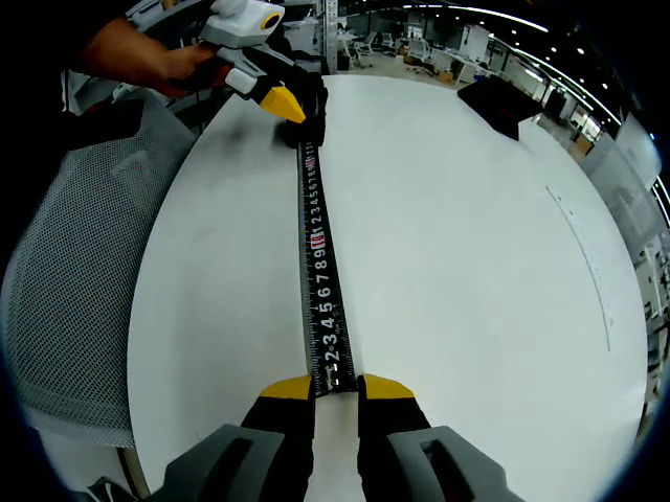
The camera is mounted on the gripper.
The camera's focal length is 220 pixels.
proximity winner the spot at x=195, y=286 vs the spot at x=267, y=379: The spot at x=267, y=379
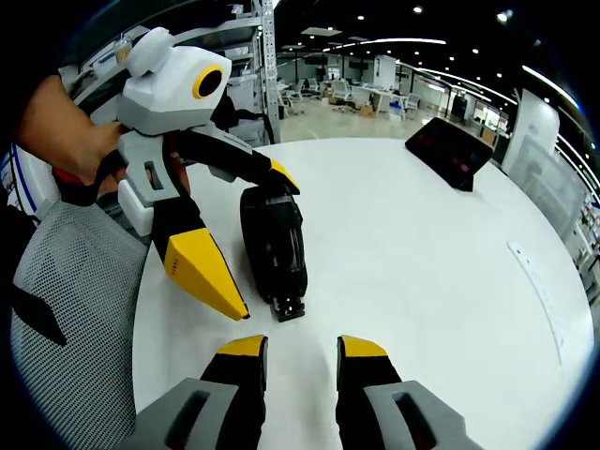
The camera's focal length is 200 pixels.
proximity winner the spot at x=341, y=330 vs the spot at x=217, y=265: The spot at x=217, y=265
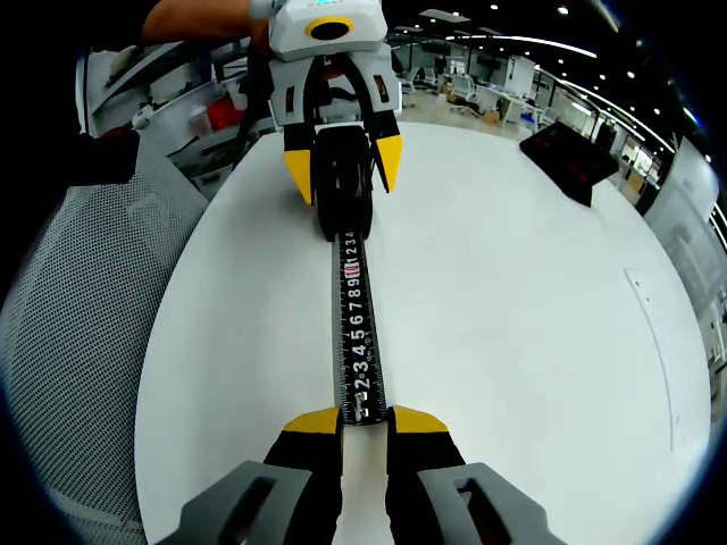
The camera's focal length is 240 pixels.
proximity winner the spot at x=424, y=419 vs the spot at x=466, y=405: The spot at x=424, y=419
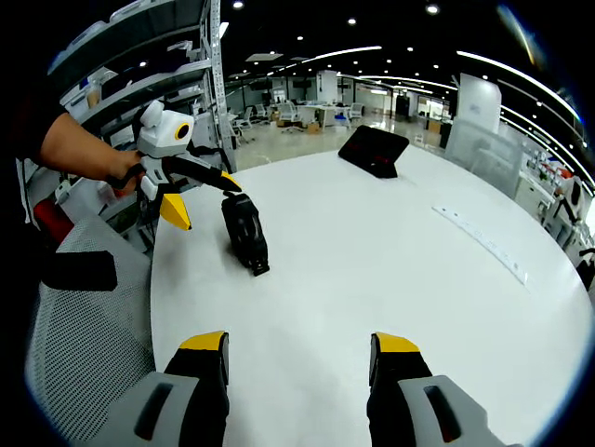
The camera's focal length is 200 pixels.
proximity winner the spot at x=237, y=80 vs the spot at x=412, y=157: The spot at x=412, y=157
